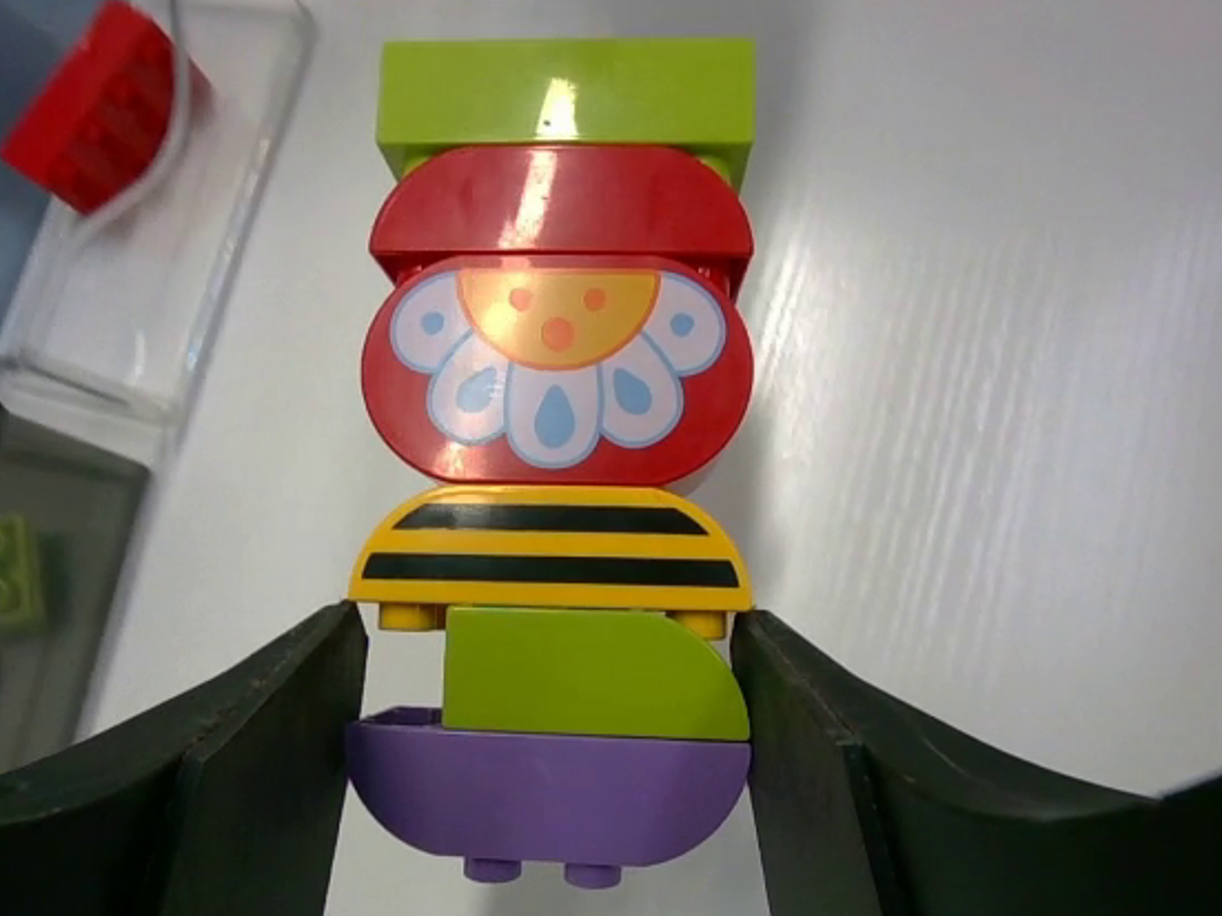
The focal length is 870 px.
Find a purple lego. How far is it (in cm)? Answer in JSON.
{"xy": [497, 799], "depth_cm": 12.9}
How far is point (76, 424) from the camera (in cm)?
29.0
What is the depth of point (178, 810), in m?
0.080
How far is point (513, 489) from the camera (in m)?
0.137
